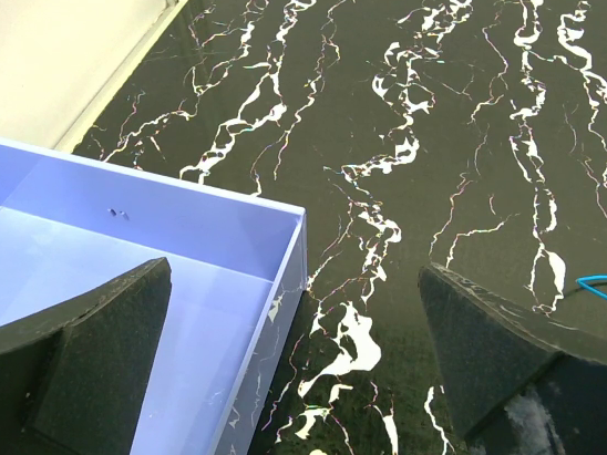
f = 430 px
From where the picture was taken, point [236, 423] is about 16 centimetres away.
The distance between the lens and point [404, 167] is 31 centimetres.
Point [357, 302] appears at a camera distance of 25 centimetres.
Point [67, 175] lies at roughly 23 centimetres from the camera.
